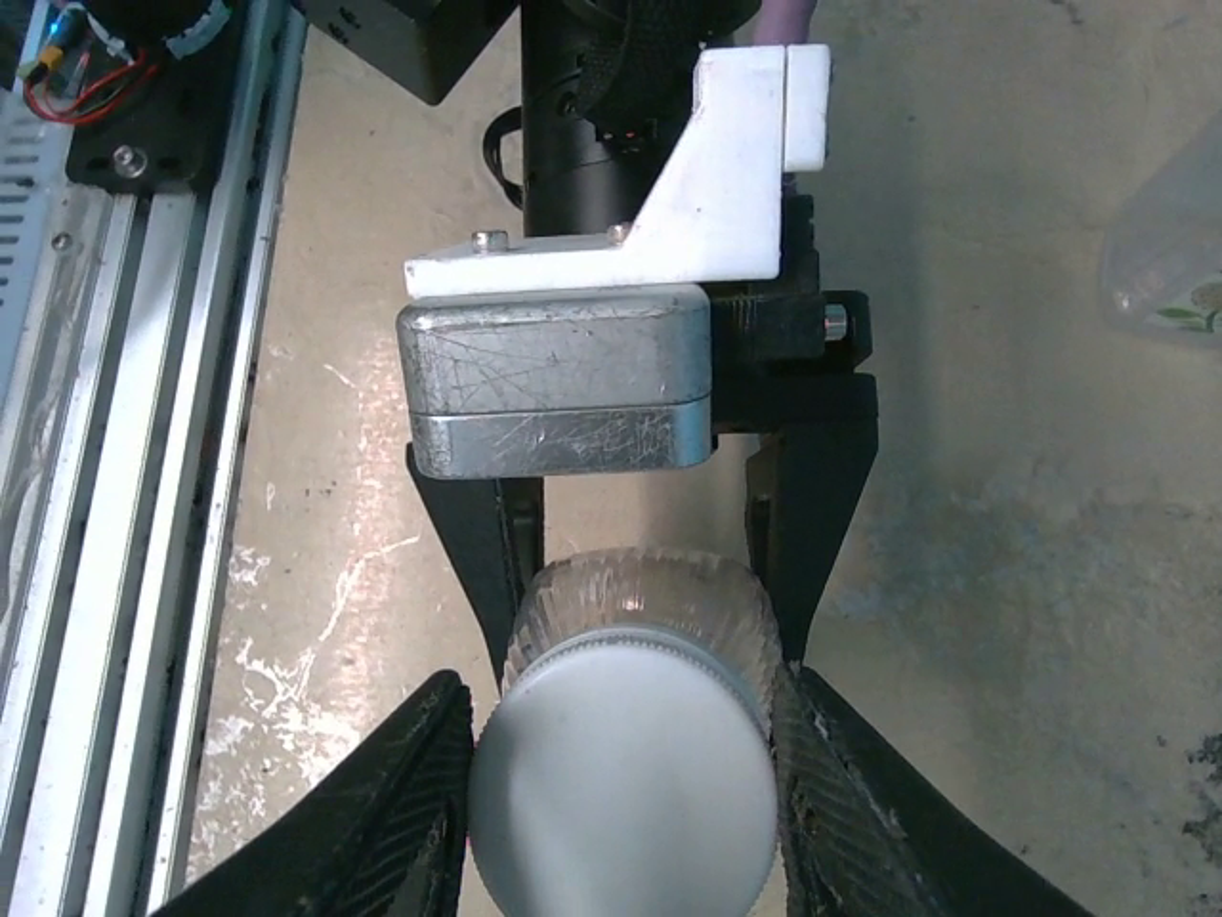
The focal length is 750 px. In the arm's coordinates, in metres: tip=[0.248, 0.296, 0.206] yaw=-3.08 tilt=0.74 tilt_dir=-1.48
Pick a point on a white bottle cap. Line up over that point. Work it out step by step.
White bottle cap: pixel (621, 767)
Where the gripper would land: (622, 709)
Error right in the picture ≈ 0.000 m
Error up in the picture ≈ -0.007 m
Picture right, in the arm's axes = (cos(yaw), sin(yaw)) = (cos(-3.08), sin(-3.08)) = (-0.998, -0.062)
Picture up, in the arm's axes = (-sin(yaw), cos(yaw)) = (0.062, -0.998)
Move = error right × picture right + error up × picture up = 0.000 × (-0.998, -0.062) + (-0.007) × (0.062, -0.998) = (0.000, 0.007) m
New position = tip + move = (0.248, 0.296) + (0.000, 0.007) = (0.248, 0.303) m
Length of the move = √(0.000² + 0.007²) = 0.007 m
Lined up to begin with (within 0.02 m)? 0.007 < 0.02, so yes
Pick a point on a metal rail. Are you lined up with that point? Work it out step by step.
Metal rail: pixel (115, 497)
Where the gripper would land: (622, 709)
Error right in the picture ≈ -0.225 m
Error up in the picture ≈ 0.070 m
Picture right, in the arm's axes = (cos(yaw), sin(yaw)) = (cos(-3.08), sin(-3.08)) = (-0.998, -0.062)
Picture up, in the arm's axes = (-sin(yaw), cos(yaw)) = (0.062, -0.998)
Move = error right × picture right + error up × picture up = -0.225 × (-0.998, -0.062) + 0.070 × (0.062, -0.998) = (0.229, -0.056) m
New position = tip + move = (0.248, 0.296) + (0.229, -0.056) = (0.477, 0.240) m
Length of the move = √(0.229² + (-0.056)²) = 0.236 m
Lined up (within 0.02 m)? 0.236 ≥ 0.02, so no
